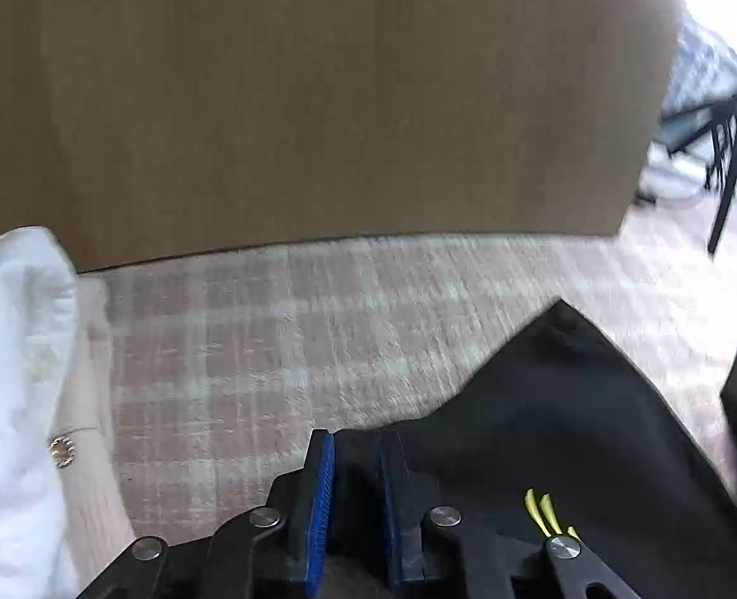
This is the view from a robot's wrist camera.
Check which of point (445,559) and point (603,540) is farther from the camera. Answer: point (603,540)
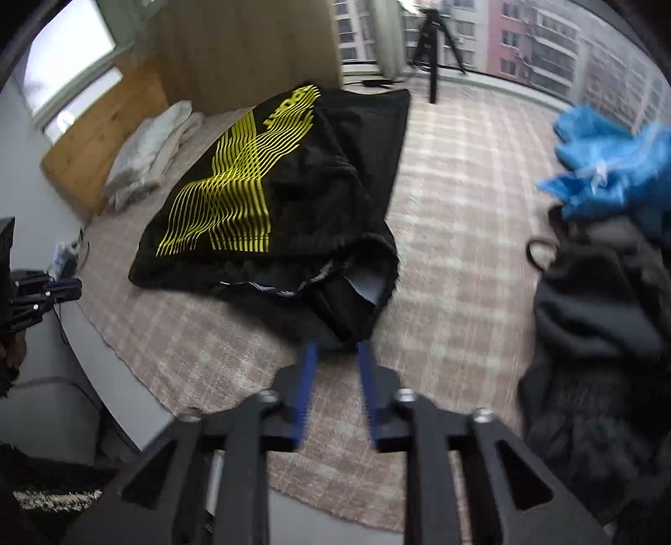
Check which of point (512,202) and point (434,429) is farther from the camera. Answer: point (512,202)
